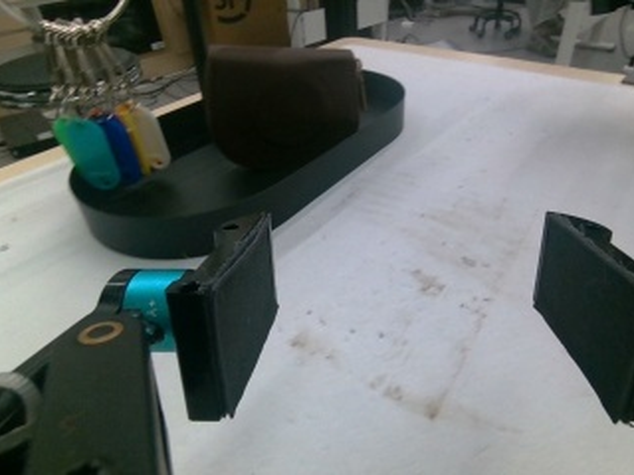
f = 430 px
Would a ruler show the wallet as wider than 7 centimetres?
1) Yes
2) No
1
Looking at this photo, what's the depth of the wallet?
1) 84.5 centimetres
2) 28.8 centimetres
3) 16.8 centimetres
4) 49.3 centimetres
2
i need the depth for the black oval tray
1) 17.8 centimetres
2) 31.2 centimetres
2
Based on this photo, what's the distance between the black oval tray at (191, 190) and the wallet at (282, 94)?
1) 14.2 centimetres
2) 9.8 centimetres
2
